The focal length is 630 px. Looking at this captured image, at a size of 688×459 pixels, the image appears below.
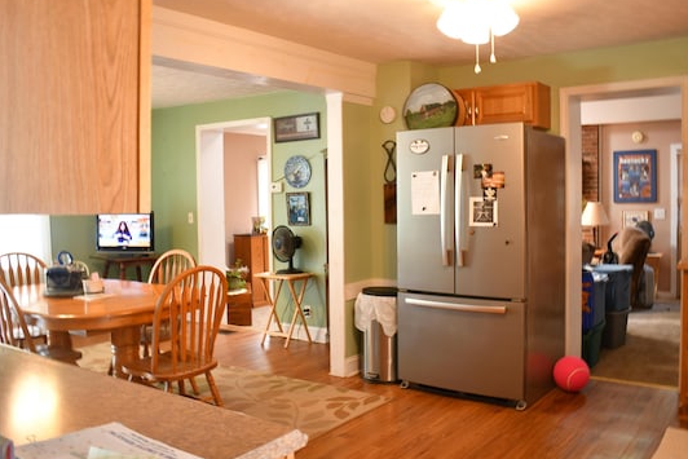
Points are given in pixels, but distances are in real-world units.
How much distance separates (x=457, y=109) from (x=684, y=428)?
8.13 ft

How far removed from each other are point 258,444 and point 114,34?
32.3 inches

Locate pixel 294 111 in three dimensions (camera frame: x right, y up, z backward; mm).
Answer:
(-489, 1156, -6144)

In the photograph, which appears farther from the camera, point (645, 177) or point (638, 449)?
point (645, 177)

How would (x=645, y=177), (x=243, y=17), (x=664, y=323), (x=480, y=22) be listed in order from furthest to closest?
(x=645, y=177) > (x=664, y=323) > (x=243, y=17) > (x=480, y=22)

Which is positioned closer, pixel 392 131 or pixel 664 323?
pixel 392 131

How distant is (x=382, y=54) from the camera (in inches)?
180

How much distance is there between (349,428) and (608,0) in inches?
110

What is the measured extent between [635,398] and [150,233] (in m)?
4.92

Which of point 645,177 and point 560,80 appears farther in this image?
point 645,177

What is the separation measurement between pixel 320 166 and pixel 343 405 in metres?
2.59

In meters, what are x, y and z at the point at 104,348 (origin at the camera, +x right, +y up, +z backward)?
(-2.26, -1.12, -5.95)

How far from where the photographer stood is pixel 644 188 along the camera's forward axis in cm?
819

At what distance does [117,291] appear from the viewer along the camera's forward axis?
4173 millimetres

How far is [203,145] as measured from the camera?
6.94m

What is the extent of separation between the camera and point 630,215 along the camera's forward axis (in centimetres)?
829

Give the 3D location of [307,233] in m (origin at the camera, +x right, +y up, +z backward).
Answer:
(-0.36, -0.04, -6.10)

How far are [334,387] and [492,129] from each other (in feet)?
6.89

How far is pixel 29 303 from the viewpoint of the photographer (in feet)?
12.3

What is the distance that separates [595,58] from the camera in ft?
14.7

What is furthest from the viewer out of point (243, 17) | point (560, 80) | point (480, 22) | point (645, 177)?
point (645, 177)

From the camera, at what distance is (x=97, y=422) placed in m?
1.41

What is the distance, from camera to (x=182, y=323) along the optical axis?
138 inches
